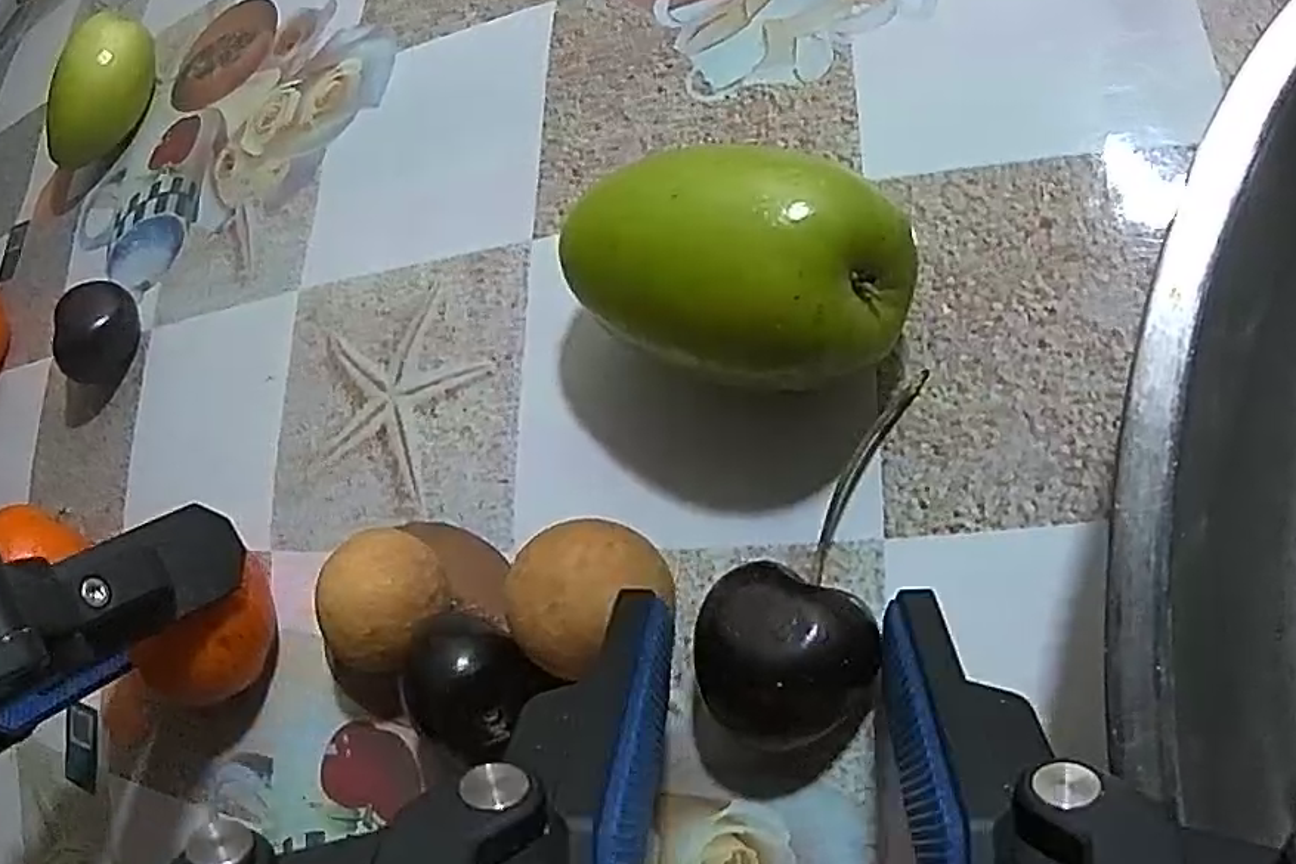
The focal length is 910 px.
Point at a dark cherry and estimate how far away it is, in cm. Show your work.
Pixel: (786, 652)
Edge pixels: (696, 626), (869, 698)
Size in the image = √((869 - 696)² + (698 - 626)²) = 187 px
True size ≈ 2.7 cm
Depth = focal length × true size / size in the image = 910 × 2.7 / 187 = 13.1 cm
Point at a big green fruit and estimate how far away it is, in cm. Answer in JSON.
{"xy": [738, 268], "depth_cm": 12.3}
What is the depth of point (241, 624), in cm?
15.3
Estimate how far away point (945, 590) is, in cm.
13.5
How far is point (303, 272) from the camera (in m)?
0.20
